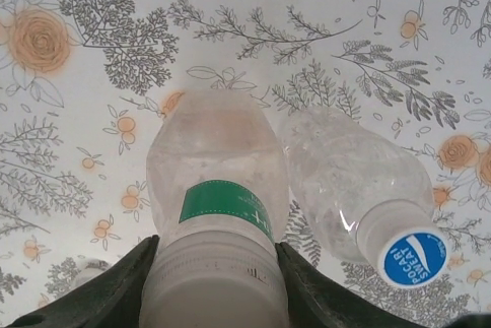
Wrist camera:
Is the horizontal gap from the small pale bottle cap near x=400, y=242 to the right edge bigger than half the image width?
no

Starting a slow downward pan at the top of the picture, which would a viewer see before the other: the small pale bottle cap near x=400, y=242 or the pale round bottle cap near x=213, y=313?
the small pale bottle cap

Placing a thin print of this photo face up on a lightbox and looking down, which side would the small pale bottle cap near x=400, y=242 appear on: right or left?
right

